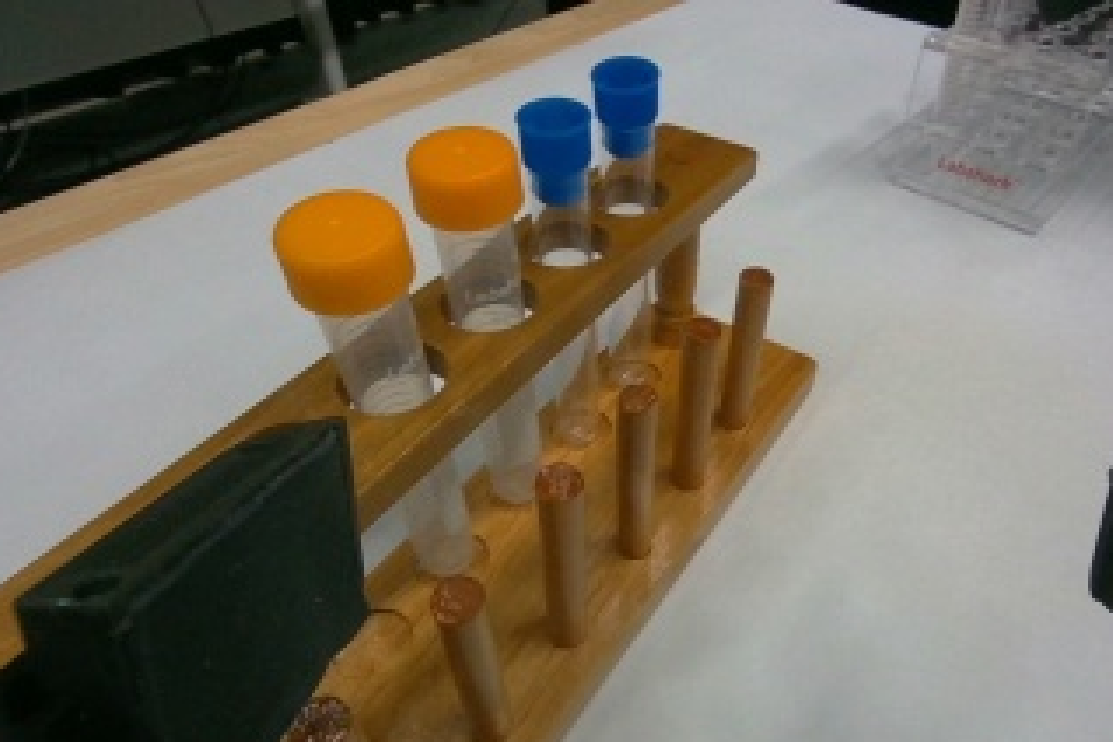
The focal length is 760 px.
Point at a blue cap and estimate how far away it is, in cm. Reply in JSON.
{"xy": [554, 120], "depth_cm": 16.2}
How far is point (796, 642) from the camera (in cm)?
21.0
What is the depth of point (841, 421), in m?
0.27
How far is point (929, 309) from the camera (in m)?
0.32
